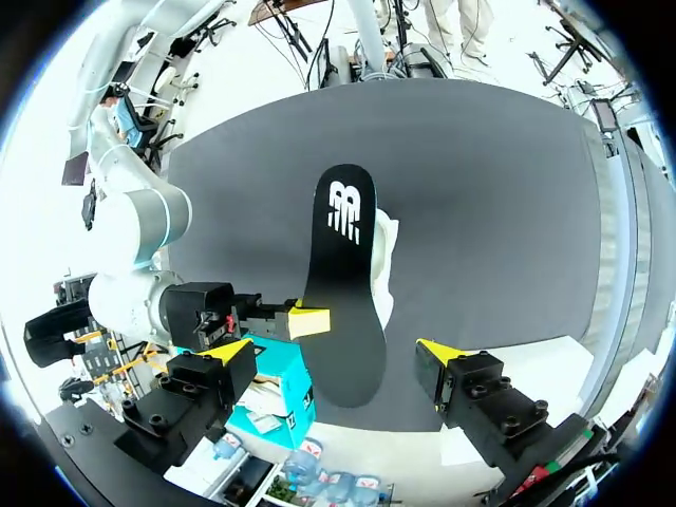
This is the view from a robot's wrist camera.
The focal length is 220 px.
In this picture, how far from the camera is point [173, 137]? 1.618 m
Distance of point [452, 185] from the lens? 0.412 m
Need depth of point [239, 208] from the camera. 0.566 m
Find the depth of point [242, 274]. 0.586 m
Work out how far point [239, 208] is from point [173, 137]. 2.112 m
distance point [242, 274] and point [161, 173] 0.640 m
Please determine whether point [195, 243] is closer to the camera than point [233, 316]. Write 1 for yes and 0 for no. 0
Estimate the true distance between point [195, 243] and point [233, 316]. 0.594 m
